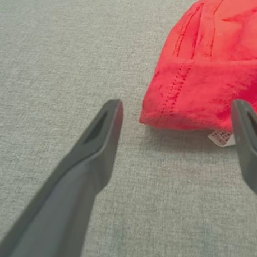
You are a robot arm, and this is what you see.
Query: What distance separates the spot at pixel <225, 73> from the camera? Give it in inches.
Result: 6.3
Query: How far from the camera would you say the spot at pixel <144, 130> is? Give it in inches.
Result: 7.8
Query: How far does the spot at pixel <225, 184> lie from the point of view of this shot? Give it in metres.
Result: 0.167
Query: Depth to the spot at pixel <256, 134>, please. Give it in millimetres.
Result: 81
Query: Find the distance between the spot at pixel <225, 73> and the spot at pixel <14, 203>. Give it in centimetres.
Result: 14.7
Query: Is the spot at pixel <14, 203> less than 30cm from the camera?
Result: Yes.
